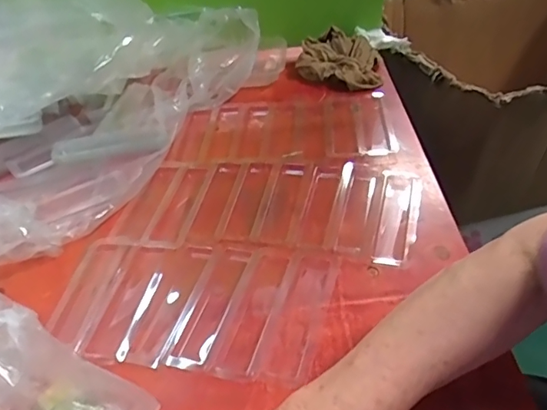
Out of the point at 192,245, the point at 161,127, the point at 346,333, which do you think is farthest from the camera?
the point at 161,127

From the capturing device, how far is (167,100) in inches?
26.94

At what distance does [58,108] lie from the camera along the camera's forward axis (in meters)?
0.682

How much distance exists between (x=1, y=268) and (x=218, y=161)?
0.843ft

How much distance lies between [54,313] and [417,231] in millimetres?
356

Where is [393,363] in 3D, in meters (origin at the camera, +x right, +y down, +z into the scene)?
(0.077, 0.102, 0.312)

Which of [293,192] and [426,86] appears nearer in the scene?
[293,192]

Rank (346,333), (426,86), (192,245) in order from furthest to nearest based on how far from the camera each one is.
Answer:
1. (426,86)
2. (192,245)
3. (346,333)

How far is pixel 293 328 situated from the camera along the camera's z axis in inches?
16.73

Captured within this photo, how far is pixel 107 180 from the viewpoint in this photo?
1.901 ft

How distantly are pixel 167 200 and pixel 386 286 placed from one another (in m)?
0.266

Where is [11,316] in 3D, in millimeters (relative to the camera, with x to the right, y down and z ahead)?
(-170, 72, 321)

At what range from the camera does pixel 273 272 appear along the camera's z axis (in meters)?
0.465

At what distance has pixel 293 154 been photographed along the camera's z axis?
60.1 cm

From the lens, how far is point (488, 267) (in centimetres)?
33.2

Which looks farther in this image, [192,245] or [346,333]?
[192,245]

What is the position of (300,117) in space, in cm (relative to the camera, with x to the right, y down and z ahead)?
(3.7, -11.9, 66.2)

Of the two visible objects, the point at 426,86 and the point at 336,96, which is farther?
the point at 426,86

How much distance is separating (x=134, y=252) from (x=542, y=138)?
767 mm

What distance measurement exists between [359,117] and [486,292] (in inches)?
14.13

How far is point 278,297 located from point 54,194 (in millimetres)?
308

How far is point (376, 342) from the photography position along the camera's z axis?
0.326 meters

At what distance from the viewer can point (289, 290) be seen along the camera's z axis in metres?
0.451
